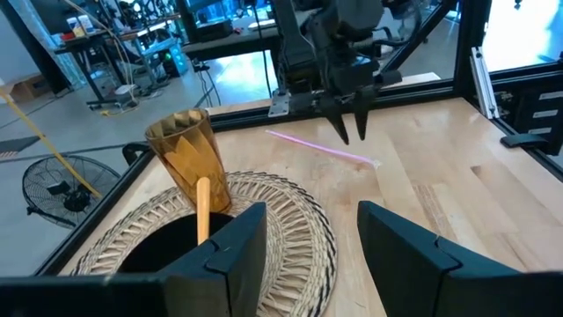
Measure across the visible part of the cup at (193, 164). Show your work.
Real span ≈ 7.3 cm
Edge pixels: (168, 172), (220, 157)
Span in the image = √((220 - 168)² + (172 - 157)²) = 54 px
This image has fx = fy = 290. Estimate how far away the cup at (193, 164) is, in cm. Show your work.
Distance from the camera = focal length × real span / span in the image = 290 × 7.3 / 54 = 39.2 cm
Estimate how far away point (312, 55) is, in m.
0.627
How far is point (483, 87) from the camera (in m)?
0.567
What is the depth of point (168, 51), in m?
4.761
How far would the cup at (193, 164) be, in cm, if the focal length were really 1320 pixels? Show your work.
Distance from the camera = focal length × real span / span in the image = 1320 × 7.3 / 54 = 178.4 cm
